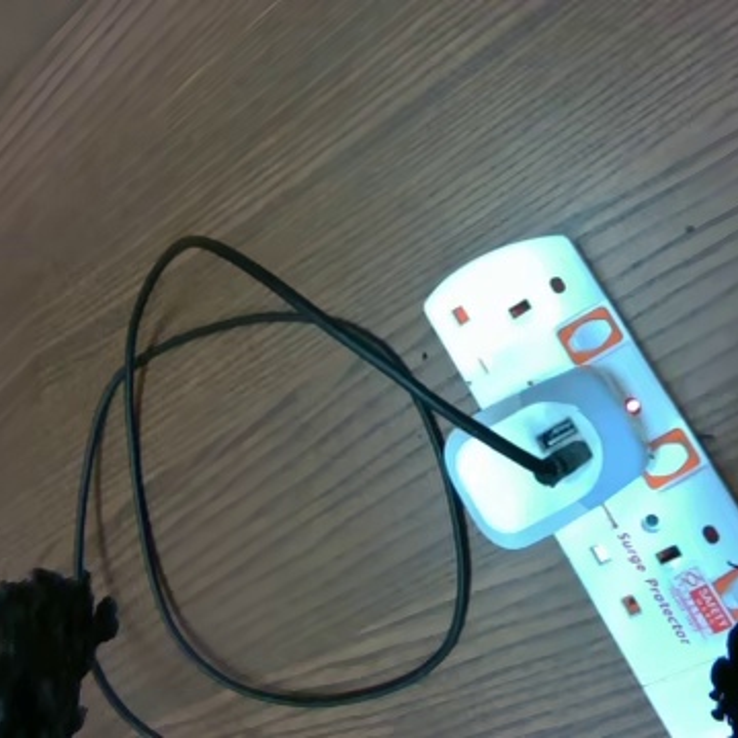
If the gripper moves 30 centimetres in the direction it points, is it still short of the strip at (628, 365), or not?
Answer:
no
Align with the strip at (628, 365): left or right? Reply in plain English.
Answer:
In the photo, the strip at (628, 365) is found to the right of the gripper.
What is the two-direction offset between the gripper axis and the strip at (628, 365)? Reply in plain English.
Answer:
The in-plane displacement from the gripper axis to the strip at (628, 365) amounts to 7.8 centimetres right and 3.4 centimetres down.
